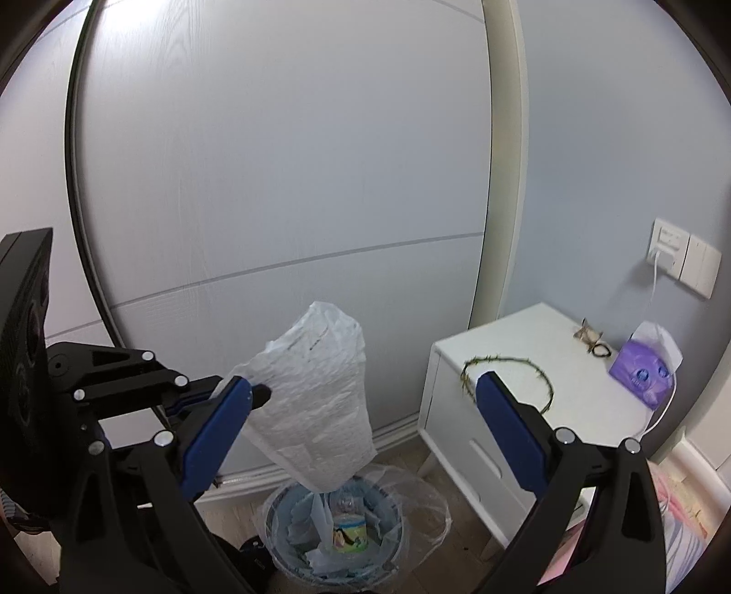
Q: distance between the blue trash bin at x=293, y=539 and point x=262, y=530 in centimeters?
11.3
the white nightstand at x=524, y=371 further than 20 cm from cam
Yep.
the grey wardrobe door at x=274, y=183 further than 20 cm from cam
Yep.
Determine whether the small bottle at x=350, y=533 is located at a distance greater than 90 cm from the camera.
Nope.
